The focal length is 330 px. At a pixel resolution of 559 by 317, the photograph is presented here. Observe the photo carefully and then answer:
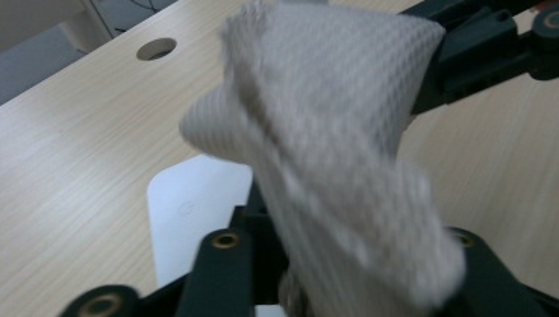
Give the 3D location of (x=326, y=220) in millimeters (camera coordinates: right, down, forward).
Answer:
(9, 12, 64)

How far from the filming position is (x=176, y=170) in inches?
9.64

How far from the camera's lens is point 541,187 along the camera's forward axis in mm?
202

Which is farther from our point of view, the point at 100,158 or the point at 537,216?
the point at 100,158

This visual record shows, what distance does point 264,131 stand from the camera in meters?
0.071

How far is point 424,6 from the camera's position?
11.9cm

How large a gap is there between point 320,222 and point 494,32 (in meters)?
0.079

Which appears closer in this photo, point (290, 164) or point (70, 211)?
point (290, 164)

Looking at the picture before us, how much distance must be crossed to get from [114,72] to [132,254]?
0.818 ft

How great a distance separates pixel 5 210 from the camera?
27.2 cm

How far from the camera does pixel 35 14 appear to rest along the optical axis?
1327 millimetres

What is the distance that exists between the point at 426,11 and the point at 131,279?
21.8 cm

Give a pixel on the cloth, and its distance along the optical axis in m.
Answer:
(331, 141), 0.068 m

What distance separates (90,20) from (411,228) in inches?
72.04

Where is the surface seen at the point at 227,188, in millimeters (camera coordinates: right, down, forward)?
(-34, 20, 224)

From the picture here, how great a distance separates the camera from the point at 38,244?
9.54 inches

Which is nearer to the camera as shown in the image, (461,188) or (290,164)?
(290,164)

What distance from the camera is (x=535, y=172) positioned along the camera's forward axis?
21.0 centimetres
